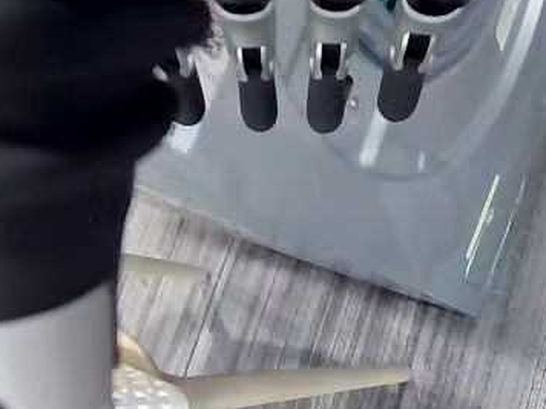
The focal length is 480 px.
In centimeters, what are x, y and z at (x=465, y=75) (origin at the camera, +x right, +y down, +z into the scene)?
(13.3, -8.9, 32.4)

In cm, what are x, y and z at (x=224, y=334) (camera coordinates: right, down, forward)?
(-7.0, 19.2, 70.7)

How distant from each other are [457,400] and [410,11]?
487 mm

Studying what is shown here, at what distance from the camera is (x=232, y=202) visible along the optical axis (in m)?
0.20

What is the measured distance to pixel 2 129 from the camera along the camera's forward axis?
0.05 m

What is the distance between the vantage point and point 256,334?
26.57 inches

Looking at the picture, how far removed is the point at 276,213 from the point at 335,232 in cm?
4.9

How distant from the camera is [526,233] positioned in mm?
501

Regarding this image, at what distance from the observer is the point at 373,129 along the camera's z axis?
257mm

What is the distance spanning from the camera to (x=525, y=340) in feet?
1.56

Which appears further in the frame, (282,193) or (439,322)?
(439,322)

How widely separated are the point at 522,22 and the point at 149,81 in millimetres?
393

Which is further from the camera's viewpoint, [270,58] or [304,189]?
[304,189]

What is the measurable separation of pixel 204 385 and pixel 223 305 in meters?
0.42

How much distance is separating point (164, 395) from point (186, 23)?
0.747 feet

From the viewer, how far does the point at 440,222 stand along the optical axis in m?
0.35

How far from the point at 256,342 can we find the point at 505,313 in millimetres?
335

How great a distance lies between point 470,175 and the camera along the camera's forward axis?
0.37m

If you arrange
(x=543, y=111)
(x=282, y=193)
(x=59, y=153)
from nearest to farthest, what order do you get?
1. (x=59, y=153)
2. (x=282, y=193)
3. (x=543, y=111)

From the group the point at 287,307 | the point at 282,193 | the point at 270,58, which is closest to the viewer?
the point at 270,58

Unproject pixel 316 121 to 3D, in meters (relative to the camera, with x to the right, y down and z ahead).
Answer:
(0.017, -0.032, 0.184)

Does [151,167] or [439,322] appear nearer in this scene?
[151,167]

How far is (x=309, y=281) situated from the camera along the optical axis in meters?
0.65
